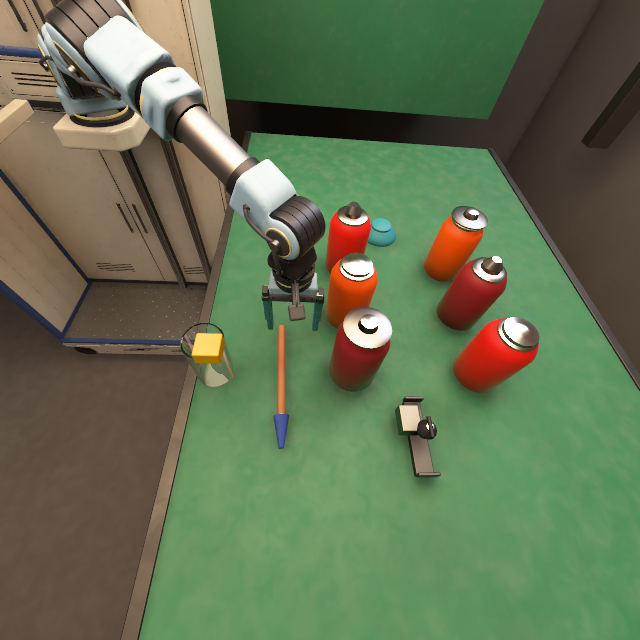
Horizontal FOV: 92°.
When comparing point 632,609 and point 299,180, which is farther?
point 299,180

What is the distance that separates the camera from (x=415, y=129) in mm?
2200

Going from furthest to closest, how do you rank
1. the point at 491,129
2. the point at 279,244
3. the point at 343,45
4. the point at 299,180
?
the point at 491,129 → the point at 343,45 → the point at 299,180 → the point at 279,244

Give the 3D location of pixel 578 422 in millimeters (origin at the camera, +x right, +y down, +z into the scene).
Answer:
(550, 218, 657)

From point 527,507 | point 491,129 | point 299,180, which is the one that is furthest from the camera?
point 491,129

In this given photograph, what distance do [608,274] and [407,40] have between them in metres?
1.485

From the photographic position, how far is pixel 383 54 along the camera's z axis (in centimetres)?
128.3

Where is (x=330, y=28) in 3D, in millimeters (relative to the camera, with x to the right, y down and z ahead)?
(41, -1146, 1214)

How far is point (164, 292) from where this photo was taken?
1.532 meters

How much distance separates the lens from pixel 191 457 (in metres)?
0.563

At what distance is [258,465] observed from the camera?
0.563 meters

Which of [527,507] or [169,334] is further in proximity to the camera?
[169,334]

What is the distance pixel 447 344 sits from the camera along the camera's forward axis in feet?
2.440

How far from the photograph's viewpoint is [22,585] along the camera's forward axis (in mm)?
1016

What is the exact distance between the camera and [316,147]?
4.012 feet

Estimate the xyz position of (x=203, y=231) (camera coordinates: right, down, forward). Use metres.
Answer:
(-0.483, -0.367, 1.280)

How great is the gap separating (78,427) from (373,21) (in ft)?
6.649

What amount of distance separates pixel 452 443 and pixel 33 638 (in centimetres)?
140.2

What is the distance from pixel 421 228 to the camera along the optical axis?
0.986m

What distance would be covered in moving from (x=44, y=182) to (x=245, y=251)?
84.7 centimetres

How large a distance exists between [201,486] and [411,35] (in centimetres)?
168.9

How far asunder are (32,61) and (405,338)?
1.156m

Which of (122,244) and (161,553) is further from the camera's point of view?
(122,244)
